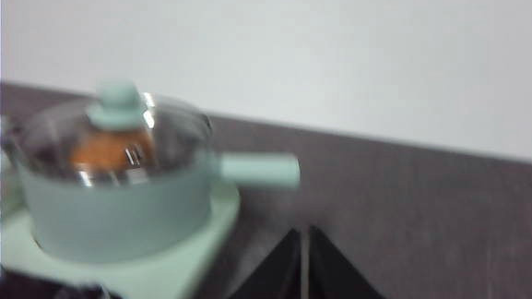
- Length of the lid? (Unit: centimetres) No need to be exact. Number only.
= 15
